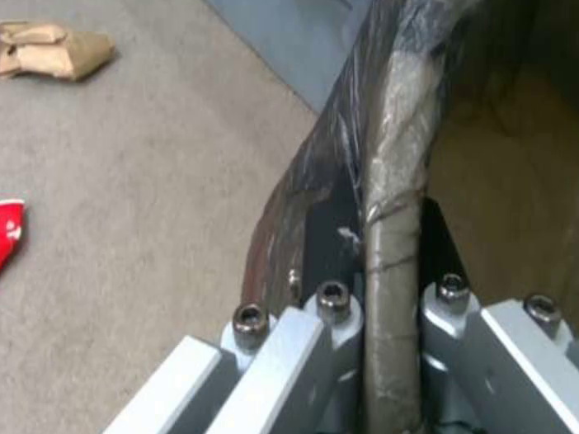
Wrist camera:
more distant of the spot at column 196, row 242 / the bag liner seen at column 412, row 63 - the spot at column 196, row 242
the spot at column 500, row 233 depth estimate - 19 centimetres
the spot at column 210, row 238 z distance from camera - 52 centimetres
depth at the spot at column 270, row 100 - 64 centimetres
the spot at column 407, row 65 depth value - 10 centimetres
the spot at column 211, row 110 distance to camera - 63 centimetres
